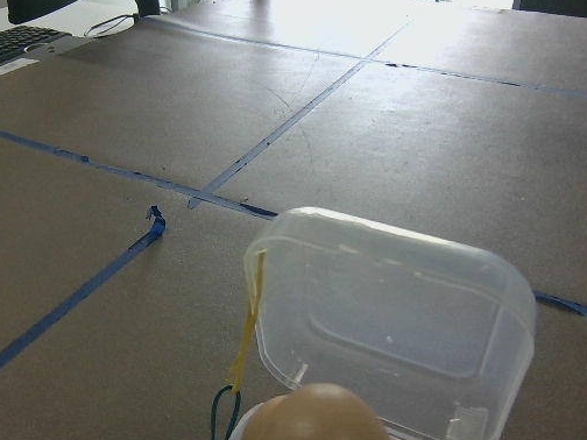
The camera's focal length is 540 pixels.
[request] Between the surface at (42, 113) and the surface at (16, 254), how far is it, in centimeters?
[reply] 27.0cm
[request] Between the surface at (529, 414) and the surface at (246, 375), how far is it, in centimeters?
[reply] 15.4cm
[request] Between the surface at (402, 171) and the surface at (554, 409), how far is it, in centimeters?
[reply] 26.2cm
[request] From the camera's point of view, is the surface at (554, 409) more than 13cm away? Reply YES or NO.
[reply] YES
